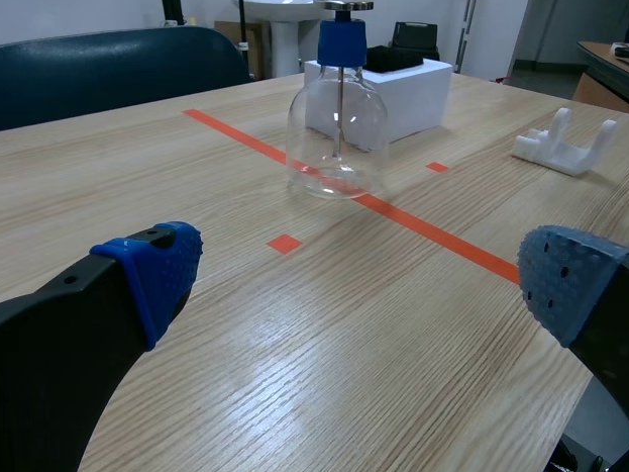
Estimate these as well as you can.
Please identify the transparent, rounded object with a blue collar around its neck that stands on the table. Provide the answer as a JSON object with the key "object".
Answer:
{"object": "glass vessel"}
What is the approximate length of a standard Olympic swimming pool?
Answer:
A standard Olympic swimming pool is 50 metres long.
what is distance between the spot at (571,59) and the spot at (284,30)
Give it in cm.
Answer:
315.0 cm
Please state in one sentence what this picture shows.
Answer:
The picture shows a wooden table, viewed from between two gripper fingers with blue tips, on which a clear glass vessel stands near a white box and a white item with two prongs.
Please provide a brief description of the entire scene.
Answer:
The scene is an indoor room centred on a light wood-grain table marked with a long orange-red strip and small patches of the same colour. A clear glass vessel with a blue collar, a white box with a dark item on top, and a white two-pronged object rest on the table. Two black gripper fingers with blue textured tips extend into the foreground, while a dark seat back and a white pedestal fixture are visible in the background.
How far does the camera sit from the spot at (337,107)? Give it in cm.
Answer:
32.2 cm
